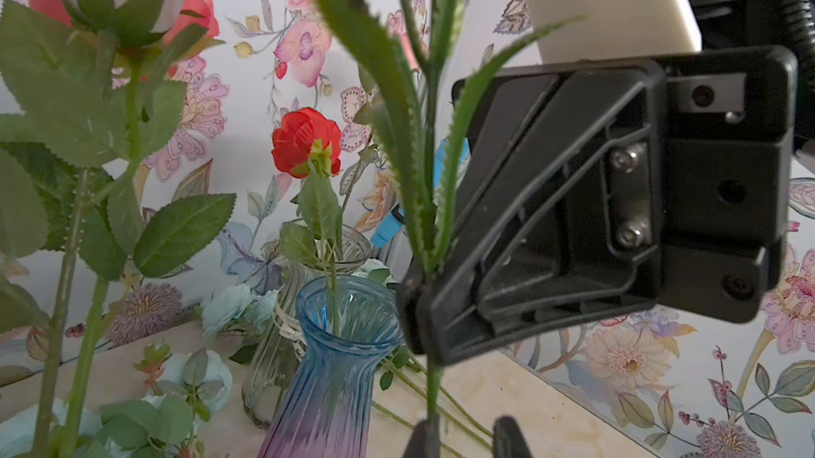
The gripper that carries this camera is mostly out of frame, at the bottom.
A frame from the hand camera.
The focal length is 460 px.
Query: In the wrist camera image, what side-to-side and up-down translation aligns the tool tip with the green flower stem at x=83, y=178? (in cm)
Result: left by 15.4 cm and up by 0.6 cm
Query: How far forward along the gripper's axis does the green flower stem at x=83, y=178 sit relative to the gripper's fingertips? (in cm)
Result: 10.4 cm
